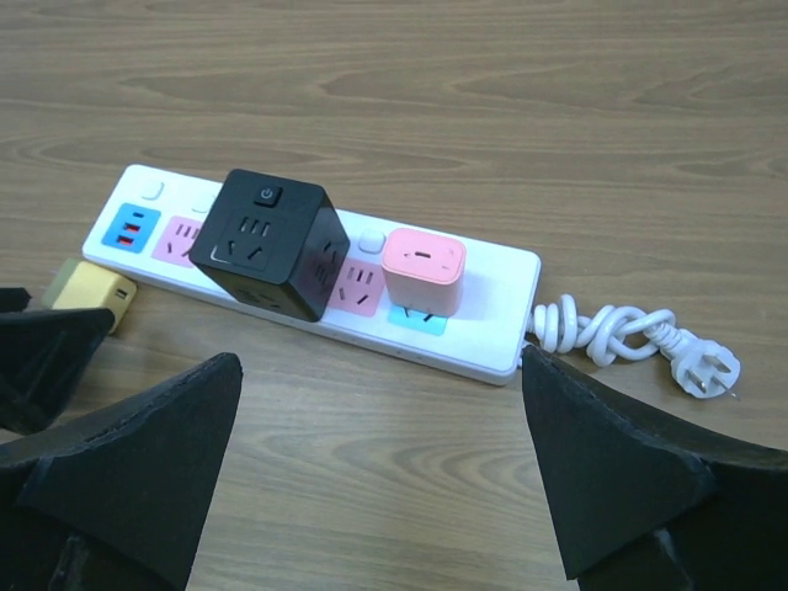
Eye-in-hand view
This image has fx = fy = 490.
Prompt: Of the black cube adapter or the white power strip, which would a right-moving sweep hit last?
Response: The white power strip

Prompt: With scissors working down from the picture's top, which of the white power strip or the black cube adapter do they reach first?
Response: The black cube adapter

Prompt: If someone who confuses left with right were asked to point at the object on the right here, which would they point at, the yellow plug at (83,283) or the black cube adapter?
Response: The yellow plug

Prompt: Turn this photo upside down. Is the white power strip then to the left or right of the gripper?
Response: Left

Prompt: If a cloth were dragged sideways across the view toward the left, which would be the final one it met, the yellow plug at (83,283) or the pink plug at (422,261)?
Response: The yellow plug

